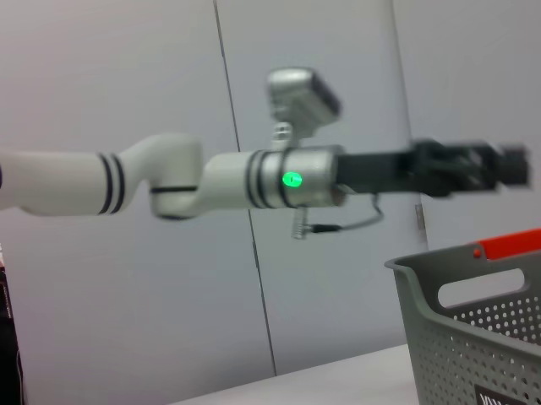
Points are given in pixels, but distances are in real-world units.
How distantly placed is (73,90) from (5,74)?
4.32 inches

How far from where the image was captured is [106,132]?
0.858m

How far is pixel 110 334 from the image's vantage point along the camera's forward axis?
868 millimetres

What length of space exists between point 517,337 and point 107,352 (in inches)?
24.93

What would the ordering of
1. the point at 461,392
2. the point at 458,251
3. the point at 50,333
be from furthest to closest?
1. the point at 50,333
2. the point at 458,251
3. the point at 461,392

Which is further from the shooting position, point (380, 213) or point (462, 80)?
point (380, 213)

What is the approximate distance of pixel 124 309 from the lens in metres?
0.869

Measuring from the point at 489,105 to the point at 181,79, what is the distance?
1.595ft

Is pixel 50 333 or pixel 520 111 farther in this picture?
pixel 50 333

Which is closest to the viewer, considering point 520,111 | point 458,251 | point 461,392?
point 461,392

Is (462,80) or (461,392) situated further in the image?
(462,80)

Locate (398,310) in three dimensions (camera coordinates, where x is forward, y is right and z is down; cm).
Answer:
(91.3, 21.8, 18.8)

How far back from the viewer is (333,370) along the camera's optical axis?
789 millimetres

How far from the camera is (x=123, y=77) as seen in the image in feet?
2.814

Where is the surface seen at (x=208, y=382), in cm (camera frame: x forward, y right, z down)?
(88.9, -11.6, 30.8)

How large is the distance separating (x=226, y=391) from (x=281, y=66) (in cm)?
53.7

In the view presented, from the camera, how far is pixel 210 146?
875 mm

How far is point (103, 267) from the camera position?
864mm

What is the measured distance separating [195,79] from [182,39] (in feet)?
0.229

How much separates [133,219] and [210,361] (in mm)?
278

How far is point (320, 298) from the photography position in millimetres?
902

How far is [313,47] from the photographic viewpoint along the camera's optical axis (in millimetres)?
884

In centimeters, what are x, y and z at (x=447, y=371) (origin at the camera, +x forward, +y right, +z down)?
(44.7, 14.9, 14.5)
